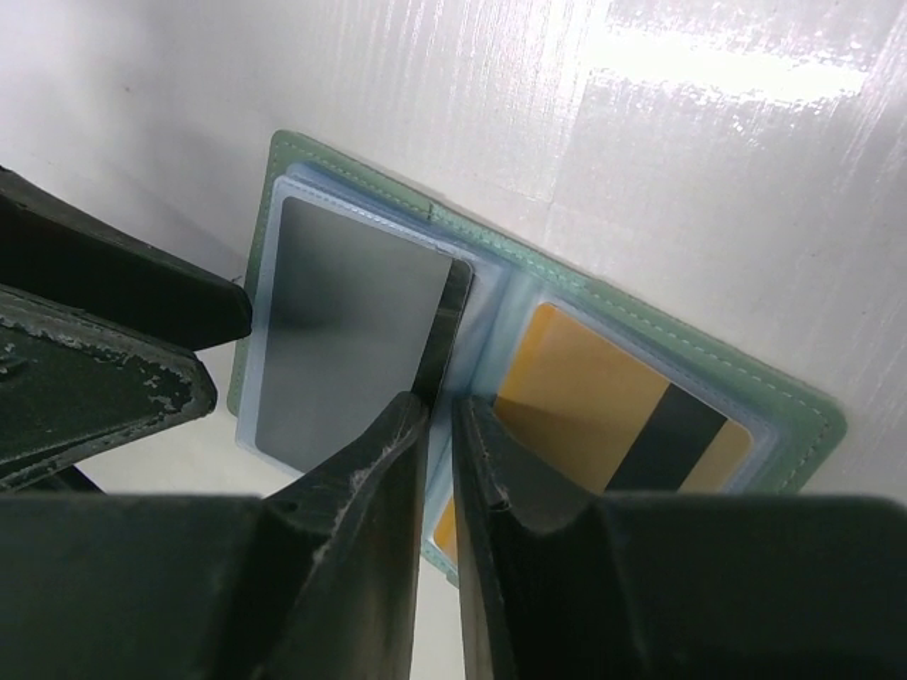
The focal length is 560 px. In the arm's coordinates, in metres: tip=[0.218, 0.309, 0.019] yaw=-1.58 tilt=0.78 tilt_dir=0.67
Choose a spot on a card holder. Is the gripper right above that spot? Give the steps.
Card holder: pixel (628, 400)
Going straight down, the gripper lands at: (450, 399)
Gap right in the picture ≈ 0.047 m
Gap up in the picture ≈ 0.010 m
Picture right, in the arm's axes = (cos(yaw), sin(yaw)) = (cos(-1.58), sin(-1.58)) = (-0.009, -1.000)
Picture up, in the arm's axes = (-sin(yaw), cos(yaw)) = (1.000, -0.009)
Move = gap right * picture right + gap up * picture up = 0.047 * (-0.009, -1.000) + 0.010 * (1.000, -0.009) = (0.010, -0.047) m
Goal = tip + move = (0.218, 0.309) + (0.010, -0.047) = (0.228, 0.262) m
Distance to move = sqrt(0.010^2 + (-0.047)^2) = 0.048 m
Lined up (within 0.02 m)? 0.048 >= 0.02, so no
